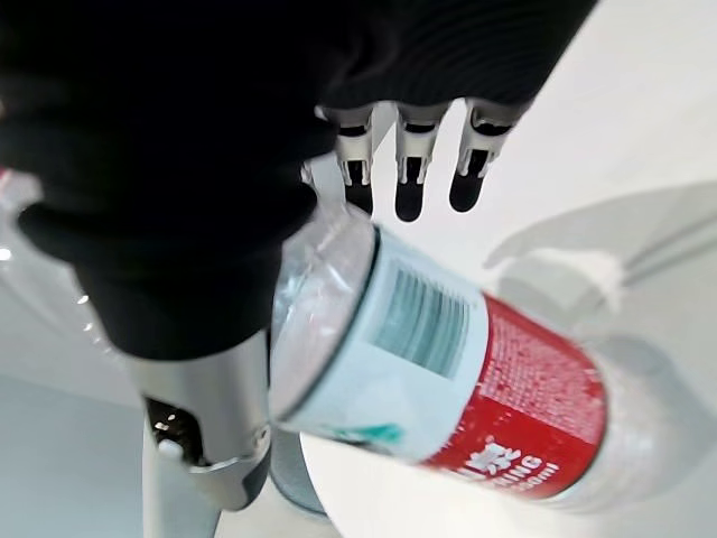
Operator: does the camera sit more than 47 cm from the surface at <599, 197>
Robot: no
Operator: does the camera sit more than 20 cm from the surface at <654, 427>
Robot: no
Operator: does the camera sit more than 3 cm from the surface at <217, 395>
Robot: yes
